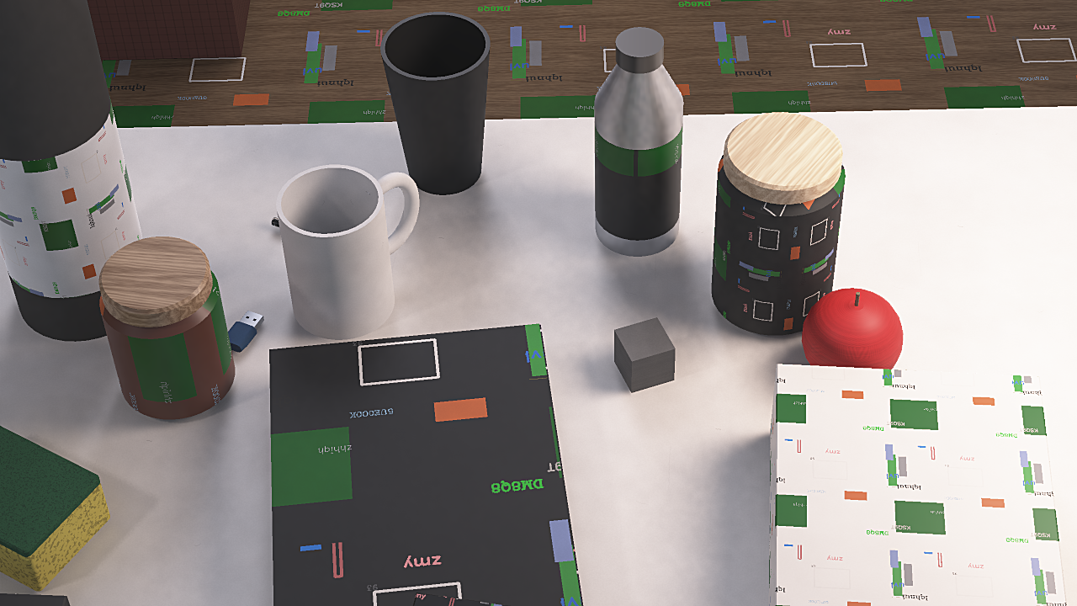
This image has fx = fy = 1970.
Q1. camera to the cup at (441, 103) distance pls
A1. The camera is 1.29 m from the cup at (441, 103).

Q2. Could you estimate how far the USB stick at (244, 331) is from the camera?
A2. About 1.26 m from the camera.

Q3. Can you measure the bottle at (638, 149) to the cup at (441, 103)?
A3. Around 0.14 m.

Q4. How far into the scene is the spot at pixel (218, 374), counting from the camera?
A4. Close to 1.21 m.

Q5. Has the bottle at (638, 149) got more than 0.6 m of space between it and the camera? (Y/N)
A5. Y

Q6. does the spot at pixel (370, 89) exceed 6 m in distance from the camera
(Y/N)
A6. N

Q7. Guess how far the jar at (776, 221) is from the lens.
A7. That's 1.18 m.

